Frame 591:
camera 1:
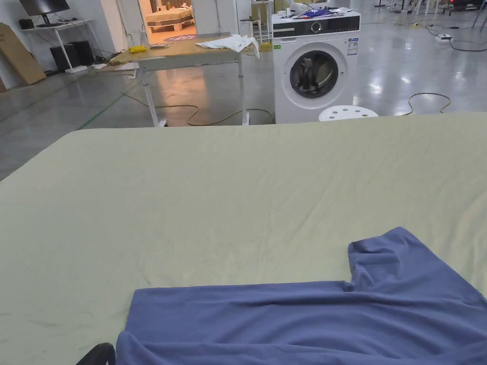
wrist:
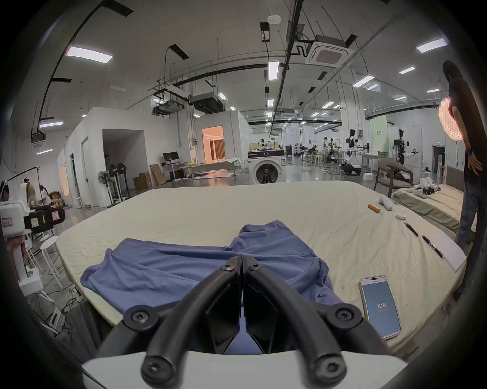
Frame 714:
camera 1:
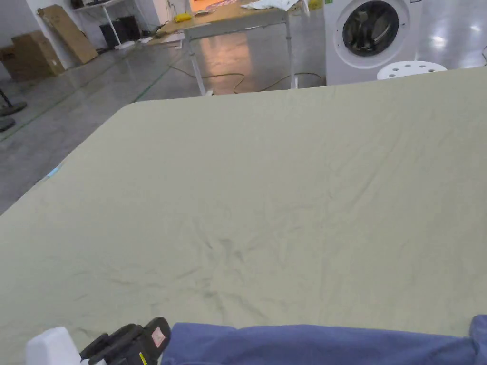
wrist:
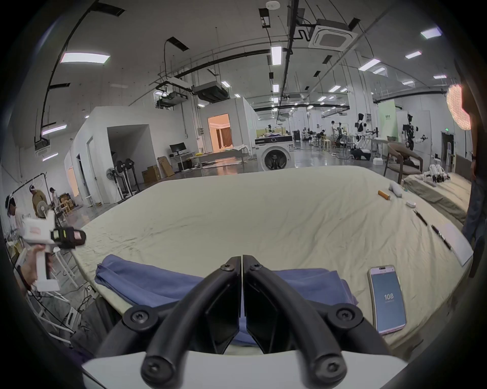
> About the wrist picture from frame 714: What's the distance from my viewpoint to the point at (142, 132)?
4.61 m
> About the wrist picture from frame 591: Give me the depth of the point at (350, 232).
0.38 m
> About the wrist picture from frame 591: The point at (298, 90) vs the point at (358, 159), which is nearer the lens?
the point at (358, 159)
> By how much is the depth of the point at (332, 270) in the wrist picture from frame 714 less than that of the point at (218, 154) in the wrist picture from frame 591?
7.17 m
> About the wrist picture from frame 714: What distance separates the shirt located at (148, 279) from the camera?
0.27 m
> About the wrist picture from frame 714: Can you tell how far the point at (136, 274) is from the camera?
0.28 m
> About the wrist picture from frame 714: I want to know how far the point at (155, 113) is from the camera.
4.74 m
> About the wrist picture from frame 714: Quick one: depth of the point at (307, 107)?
6.77 m
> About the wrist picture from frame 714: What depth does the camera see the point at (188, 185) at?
1.09 m
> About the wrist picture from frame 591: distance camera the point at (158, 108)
4.93 m
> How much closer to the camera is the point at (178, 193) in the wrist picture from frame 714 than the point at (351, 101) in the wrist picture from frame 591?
3.73 m
